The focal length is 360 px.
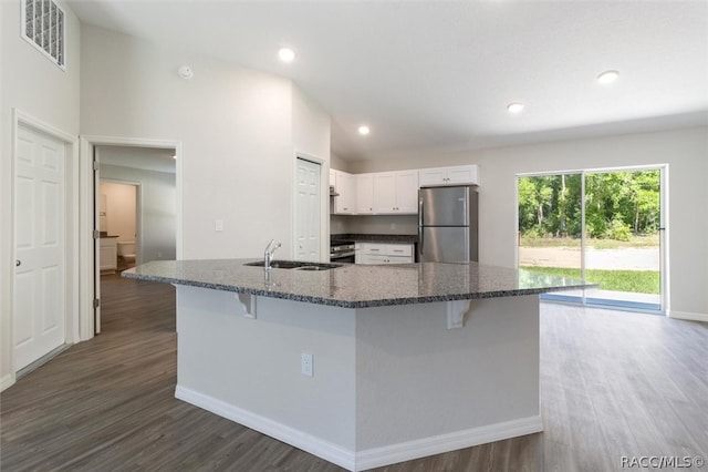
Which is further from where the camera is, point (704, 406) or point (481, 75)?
point (481, 75)

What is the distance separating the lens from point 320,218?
4.71m

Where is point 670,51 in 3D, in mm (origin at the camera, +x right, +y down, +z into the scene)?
(2659, -1545, 3033)

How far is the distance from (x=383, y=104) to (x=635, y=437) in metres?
3.83

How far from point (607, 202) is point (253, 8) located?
15.8 ft

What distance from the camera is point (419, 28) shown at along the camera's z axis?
308 centimetres

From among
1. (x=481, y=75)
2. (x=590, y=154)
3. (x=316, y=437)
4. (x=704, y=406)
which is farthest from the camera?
(x=590, y=154)

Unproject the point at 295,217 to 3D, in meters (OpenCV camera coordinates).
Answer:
(-0.68, -0.21, 4.25)

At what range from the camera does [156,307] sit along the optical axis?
4840 mm

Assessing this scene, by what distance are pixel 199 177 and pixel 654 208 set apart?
215 inches

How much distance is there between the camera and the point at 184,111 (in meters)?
3.69

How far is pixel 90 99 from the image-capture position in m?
3.44

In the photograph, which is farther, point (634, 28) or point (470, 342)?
point (634, 28)

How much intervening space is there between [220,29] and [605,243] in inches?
206

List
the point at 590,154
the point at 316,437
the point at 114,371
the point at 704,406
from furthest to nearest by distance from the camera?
the point at 590,154 > the point at 114,371 > the point at 704,406 > the point at 316,437

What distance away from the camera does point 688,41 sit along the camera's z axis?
2908 mm

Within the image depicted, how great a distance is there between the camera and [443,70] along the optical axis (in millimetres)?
3623

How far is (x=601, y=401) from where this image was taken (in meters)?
2.32

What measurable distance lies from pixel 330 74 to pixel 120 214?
7.64 m

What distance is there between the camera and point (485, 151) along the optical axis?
17.6 feet

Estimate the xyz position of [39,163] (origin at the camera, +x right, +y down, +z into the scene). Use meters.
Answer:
(-2.56, -0.59, 2.94)

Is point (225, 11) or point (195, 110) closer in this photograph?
point (225, 11)

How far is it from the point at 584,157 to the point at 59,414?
5.85 meters
